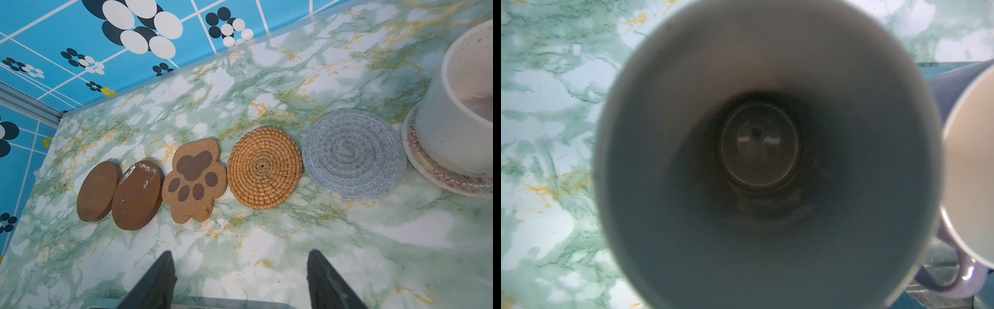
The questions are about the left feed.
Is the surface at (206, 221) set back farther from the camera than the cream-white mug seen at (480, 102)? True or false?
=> True
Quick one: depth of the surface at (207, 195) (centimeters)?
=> The distance from the camera to the surface at (207, 195) is 31.1 centimeters.
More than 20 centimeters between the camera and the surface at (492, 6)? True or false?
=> True
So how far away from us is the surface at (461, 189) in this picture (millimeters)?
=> The surface at (461, 189) is at a depth of 205 millimeters.
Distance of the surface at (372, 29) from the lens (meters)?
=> From where the picture was taken, the surface at (372, 29) is about 0.302 meters away.
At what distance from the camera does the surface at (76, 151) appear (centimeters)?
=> The distance between the lens and the surface at (76, 151) is 51.3 centimeters.
